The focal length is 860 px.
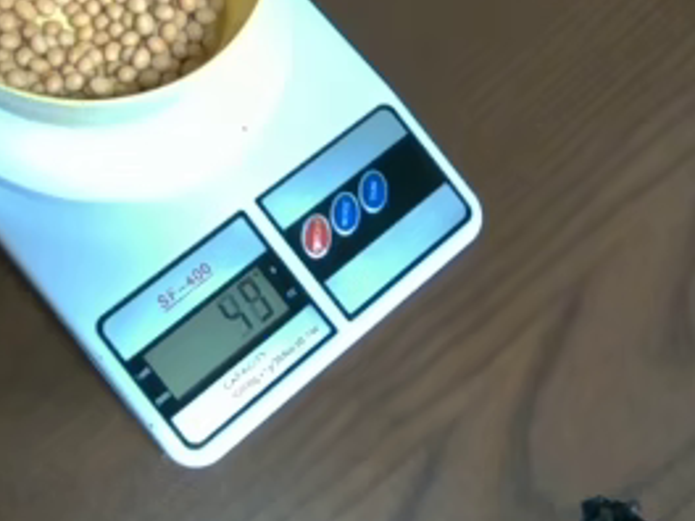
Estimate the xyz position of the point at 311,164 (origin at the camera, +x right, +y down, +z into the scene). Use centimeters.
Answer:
(-1.4, -3.5, 31.7)

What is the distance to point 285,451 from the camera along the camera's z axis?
0.994 ft

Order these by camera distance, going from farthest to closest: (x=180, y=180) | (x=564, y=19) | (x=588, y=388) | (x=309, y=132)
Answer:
(x=564, y=19) > (x=588, y=388) > (x=309, y=132) > (x=180, y=180)

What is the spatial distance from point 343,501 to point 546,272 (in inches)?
4.83

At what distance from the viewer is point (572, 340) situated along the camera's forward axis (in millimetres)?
347

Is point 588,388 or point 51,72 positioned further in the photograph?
point 588,388

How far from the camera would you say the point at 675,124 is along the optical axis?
1.288 feet

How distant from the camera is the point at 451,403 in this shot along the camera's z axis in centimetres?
32.6

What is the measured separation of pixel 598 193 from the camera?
0.371 metres

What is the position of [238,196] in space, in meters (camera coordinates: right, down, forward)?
(-0.040, -0.023, 0.303)

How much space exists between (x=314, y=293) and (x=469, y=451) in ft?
0.268

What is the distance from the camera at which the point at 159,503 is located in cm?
28.6

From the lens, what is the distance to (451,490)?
316mm

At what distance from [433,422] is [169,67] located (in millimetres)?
158

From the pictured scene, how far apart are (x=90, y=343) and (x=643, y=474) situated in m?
0.210

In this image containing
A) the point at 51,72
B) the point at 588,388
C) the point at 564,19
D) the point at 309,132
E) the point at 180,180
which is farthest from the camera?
the point at 564,19

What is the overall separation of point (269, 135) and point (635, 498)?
190mm

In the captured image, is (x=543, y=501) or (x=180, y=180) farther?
(x=543, y=501)

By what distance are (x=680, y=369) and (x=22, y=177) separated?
259 millimetres

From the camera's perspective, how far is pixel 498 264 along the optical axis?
0.349m

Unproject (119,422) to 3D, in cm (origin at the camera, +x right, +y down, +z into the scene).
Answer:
(-7.9, 5.6, 29.0)

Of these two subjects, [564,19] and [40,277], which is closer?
[40,277]

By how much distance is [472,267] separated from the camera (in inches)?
13.59
